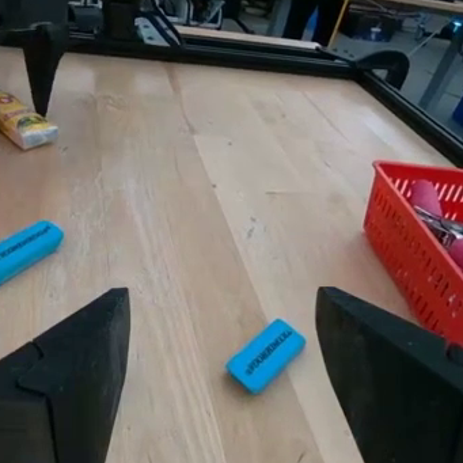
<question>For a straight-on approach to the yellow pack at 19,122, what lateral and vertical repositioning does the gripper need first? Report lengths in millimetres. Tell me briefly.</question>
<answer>Adjust 150 mm left and 9 mm up.</answer>
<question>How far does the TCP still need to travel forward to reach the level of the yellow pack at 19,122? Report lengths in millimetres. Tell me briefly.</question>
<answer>The yellow pack at 19,122: 291 mm.</answer>
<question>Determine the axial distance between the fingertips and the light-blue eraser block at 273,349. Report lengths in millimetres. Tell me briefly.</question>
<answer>That'd be 110 mm.</answer>
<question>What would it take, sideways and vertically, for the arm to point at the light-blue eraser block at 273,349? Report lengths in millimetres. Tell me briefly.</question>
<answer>41 mm right and 93 mm down.</answer>
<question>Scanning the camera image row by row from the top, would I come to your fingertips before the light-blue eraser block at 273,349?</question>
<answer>Yes.</answer>
